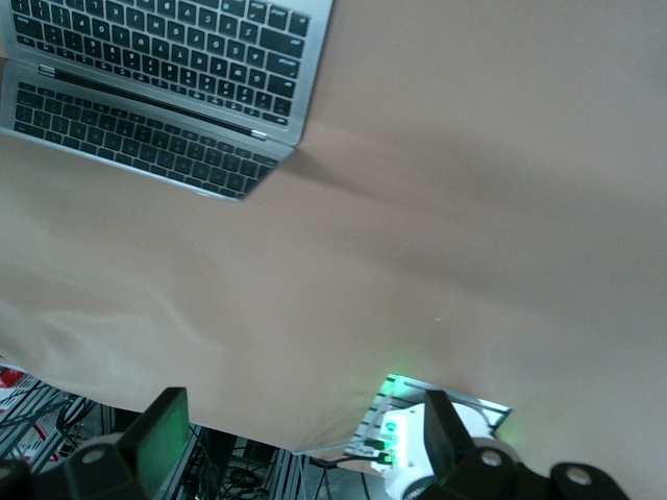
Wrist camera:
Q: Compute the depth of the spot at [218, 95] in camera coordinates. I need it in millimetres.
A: 400 millimetres
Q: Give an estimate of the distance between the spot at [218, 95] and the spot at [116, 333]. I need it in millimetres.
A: 417 millimetres
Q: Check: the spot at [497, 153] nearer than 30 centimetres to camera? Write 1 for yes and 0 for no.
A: 0
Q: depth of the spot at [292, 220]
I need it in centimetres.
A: 47.4 centimetres
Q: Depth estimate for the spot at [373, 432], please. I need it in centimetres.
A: 67.4 centimetres
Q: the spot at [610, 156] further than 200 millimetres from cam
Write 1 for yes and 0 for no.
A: 1
